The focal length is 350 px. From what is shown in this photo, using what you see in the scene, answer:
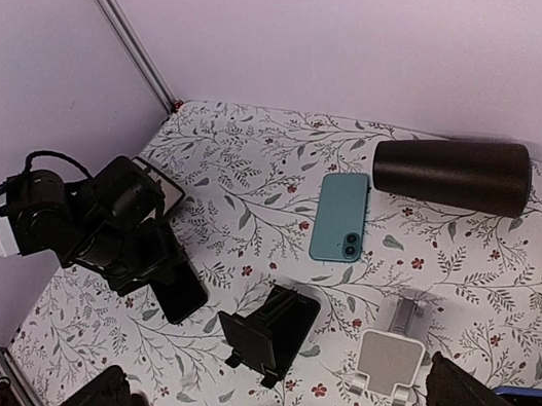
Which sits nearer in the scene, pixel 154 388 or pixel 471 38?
pixel 471 38

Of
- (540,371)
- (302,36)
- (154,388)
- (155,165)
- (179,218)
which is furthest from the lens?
(155,165)

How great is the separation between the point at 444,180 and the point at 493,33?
0.662 ft

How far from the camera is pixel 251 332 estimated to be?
33.9cm

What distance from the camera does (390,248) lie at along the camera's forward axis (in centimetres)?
44.6

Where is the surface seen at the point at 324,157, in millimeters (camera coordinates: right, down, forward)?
(88, -75, 573)

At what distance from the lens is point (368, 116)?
583 millimetres

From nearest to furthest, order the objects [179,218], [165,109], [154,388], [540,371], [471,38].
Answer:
[540,371] < [471,38] < [154,388] < [179,218] < [165,109]

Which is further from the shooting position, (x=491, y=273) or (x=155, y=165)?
(x=155, y=165)

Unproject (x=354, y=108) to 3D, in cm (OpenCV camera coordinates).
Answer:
(14.4, -16.4, 58.3)

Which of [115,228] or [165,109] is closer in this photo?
[115,228]

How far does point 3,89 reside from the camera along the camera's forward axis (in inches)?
19.86

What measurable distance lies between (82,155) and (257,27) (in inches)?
18.30

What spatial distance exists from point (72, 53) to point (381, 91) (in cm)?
60.8

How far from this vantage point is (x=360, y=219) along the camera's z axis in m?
0.48

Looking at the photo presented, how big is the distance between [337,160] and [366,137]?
69mm

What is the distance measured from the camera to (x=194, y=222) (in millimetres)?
577

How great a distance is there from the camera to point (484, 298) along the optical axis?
363mm

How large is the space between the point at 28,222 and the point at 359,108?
0.52m

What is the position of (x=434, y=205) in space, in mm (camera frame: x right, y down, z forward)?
(231, 2, 460)

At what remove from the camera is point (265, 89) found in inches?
25.99

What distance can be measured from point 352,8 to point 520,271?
0.42 m

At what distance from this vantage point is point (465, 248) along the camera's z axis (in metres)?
0.41
